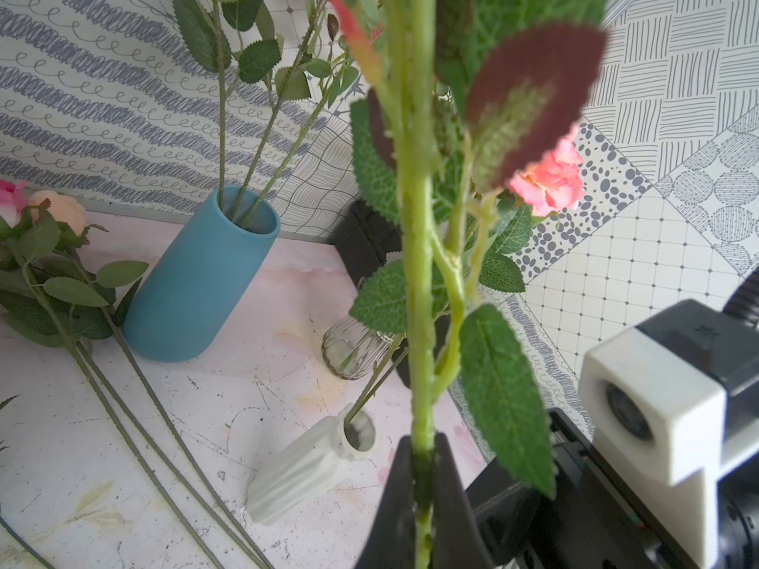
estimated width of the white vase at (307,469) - 2.3 inches
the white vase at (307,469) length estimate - 6.9 inches
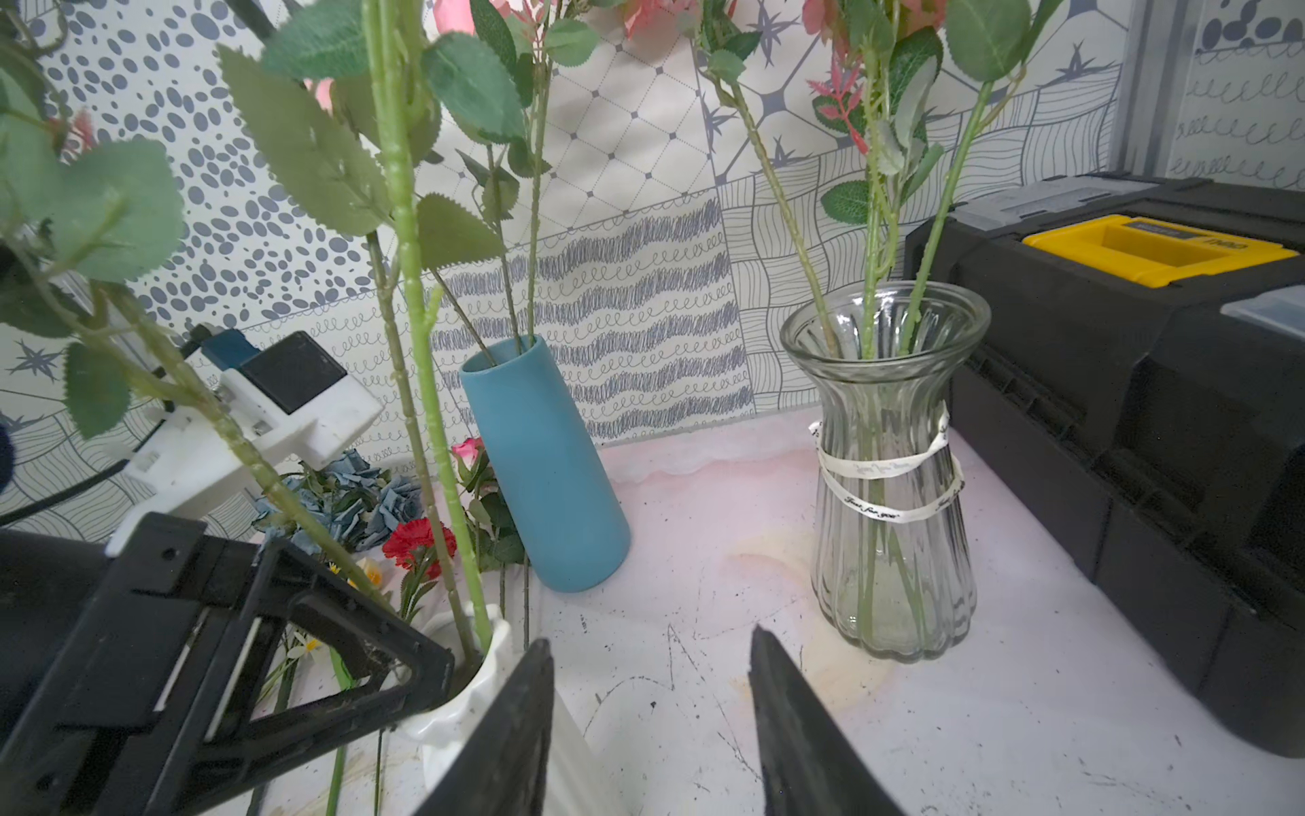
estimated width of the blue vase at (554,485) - 3.3 inches
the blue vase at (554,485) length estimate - 8.7 inches
